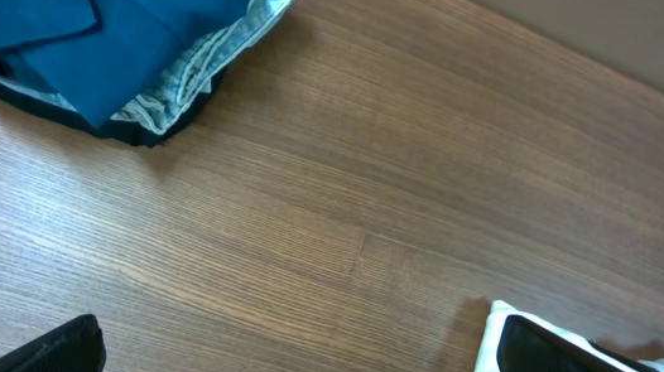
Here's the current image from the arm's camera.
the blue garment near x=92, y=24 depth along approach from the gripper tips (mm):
173
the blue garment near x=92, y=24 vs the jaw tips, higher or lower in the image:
higher
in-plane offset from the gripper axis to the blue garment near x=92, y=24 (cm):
left 11.8, then up 5.6
